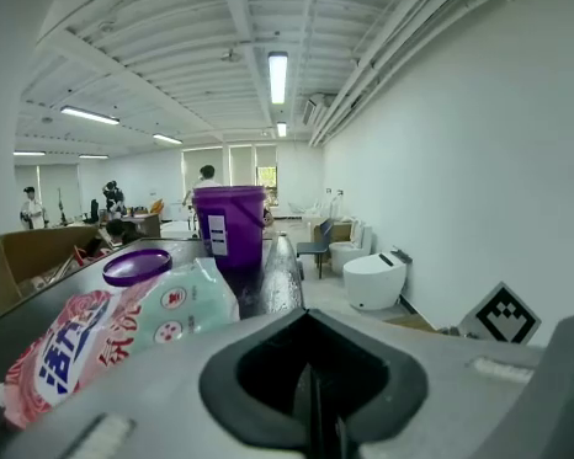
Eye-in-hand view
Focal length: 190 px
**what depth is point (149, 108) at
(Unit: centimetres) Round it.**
272 cm from the camera.

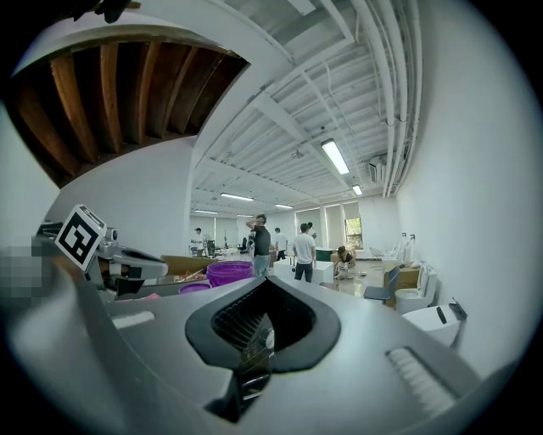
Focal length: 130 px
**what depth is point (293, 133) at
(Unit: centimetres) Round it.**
153 cm from the camera.

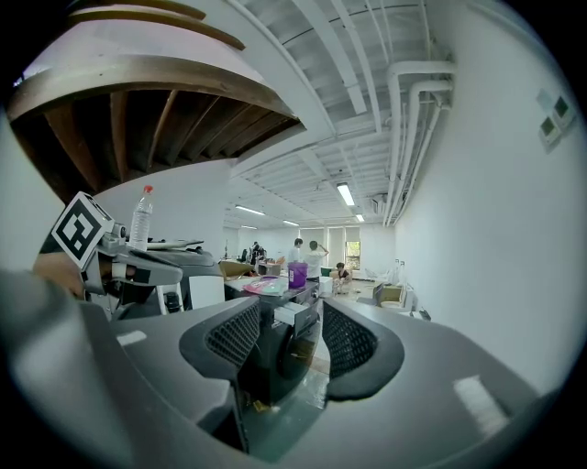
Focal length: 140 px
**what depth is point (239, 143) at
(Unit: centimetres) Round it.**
149 cm from the camera.

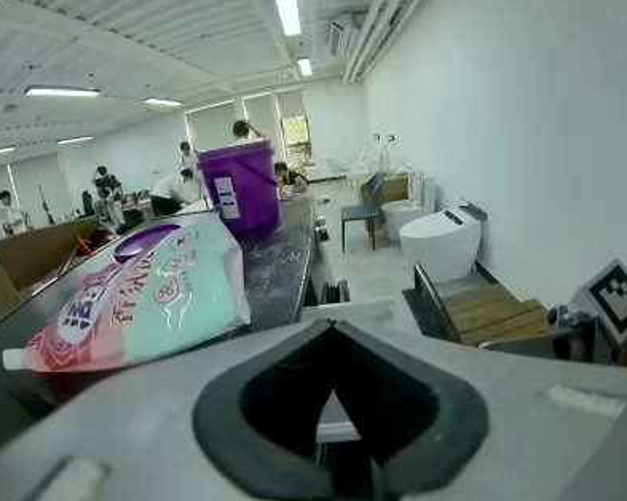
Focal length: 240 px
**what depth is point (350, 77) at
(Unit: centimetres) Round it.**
379 cm from the camera.

